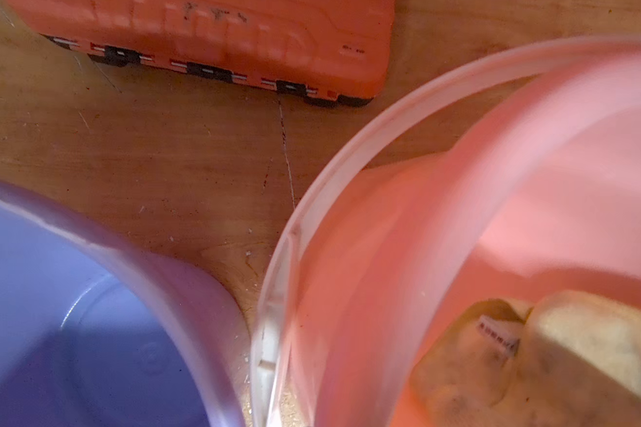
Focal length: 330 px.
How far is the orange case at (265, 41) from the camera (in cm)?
23.1
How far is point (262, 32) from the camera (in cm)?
22.9
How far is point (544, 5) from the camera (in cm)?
32.0
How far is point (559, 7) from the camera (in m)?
0.322
